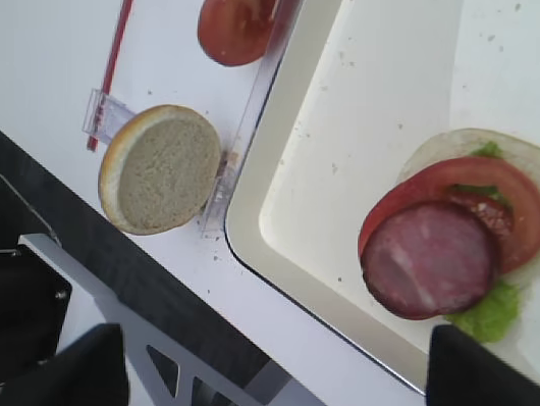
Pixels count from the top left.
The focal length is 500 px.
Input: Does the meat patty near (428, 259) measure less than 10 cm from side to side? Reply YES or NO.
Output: YES.
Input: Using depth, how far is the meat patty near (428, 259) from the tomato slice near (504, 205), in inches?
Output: 1.6
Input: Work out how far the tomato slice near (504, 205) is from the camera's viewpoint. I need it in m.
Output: 0.223
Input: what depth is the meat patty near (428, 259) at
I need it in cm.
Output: 22.6
